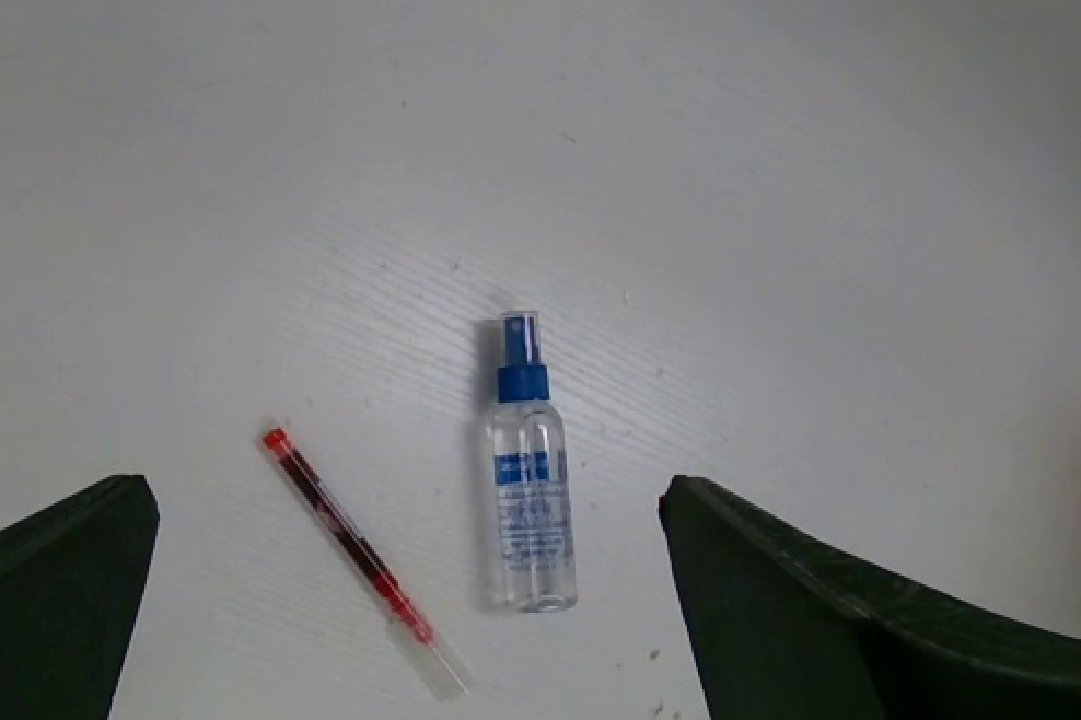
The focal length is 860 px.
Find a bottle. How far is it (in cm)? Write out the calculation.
Position in the image: (526, 425)
Endpoints: (515, 311), (542, 612)
Span in pixels = √((542 - 515)² + (612 - 311)²) = 302 px
True span ≈ 13.0 cm
Depth = focal length · true span / span in pixels = 860 · 13.0 / 302 = 37.0 cm
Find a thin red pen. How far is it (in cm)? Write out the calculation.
Position in the image: (443, 670)
Endpoints: (265, 434), (459, 693)
Span in pixels = √((459 - 265)² + (693 - 434)²) = 324 px
True span ≈ 14.2 cm
Depth = focal length · true span / span in pixels = 860 · 14.2 / 324 = 37.7 cm
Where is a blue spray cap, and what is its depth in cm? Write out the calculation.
Position in the image: (519, 375)
Endpoints: (522, 311), (522, 401)
Span in pixels = 401 - 311 = 90 px
True span ≈ 4.0 cm
Depth = focal length · true span / span in pixels = 860 · 4.0 / 90 = 38.2 cm
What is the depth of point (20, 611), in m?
0.103
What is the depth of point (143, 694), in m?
0.333
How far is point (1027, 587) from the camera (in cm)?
49.7
